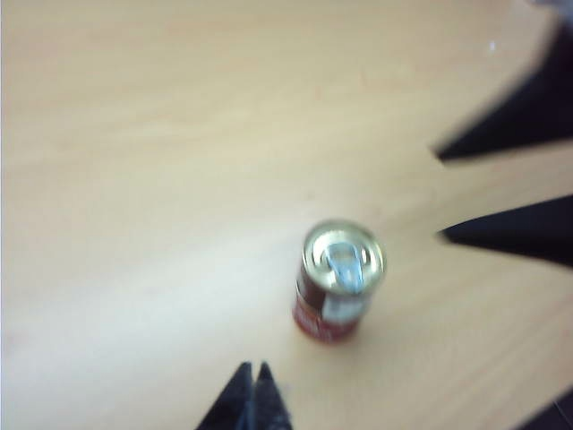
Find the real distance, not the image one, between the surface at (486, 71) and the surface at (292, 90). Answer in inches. 11.8 inches
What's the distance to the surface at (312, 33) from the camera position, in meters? 0.617 meters
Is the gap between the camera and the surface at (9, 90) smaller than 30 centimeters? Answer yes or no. no
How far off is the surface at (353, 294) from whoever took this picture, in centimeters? 25.1 centimeters
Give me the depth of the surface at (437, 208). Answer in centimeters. 40.1 centimeters
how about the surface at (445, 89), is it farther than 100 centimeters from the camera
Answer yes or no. no
